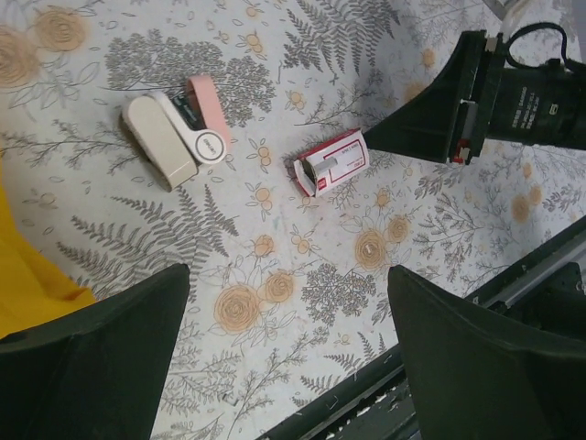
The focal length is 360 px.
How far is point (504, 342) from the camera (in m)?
0.069
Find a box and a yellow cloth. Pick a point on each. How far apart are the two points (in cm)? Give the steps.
Box: pixel (324, 167), depth ≈ 31.4 cm
Yellow cloth: pixel (37, 293), depth ≈ 16.9 cm
Offset in the image plane ≈ 17.2 cm
Depth offset = 31.4 − 16.9 = 14.5 cm
Distance = √(offset in the image plane² + depth offset²) = √(17.2² + 14.5²) = 22.5 cm
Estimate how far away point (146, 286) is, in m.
0.113
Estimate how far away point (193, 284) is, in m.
0.282
